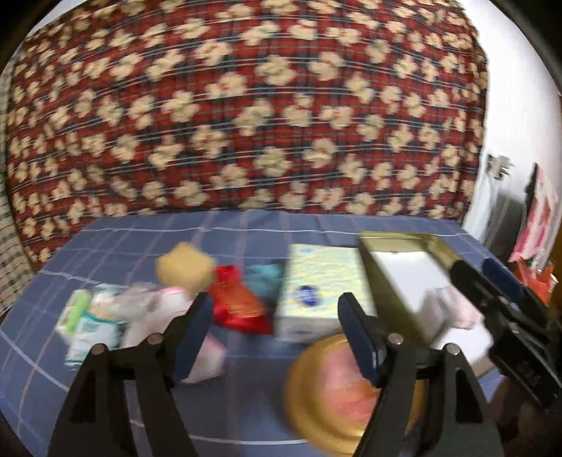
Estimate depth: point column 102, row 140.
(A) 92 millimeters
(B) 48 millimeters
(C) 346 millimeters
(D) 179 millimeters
C
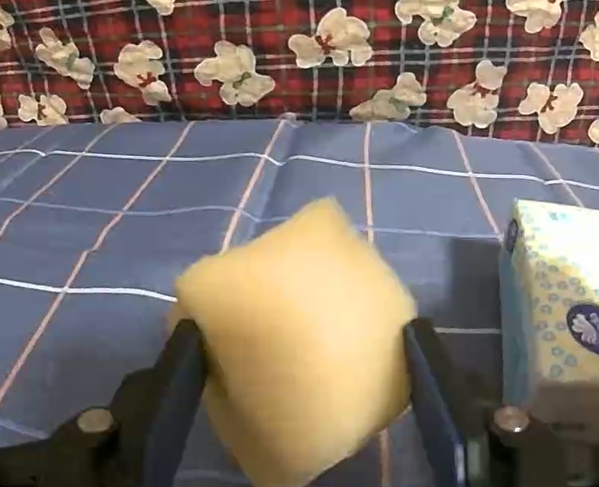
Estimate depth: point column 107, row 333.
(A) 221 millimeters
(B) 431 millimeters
A
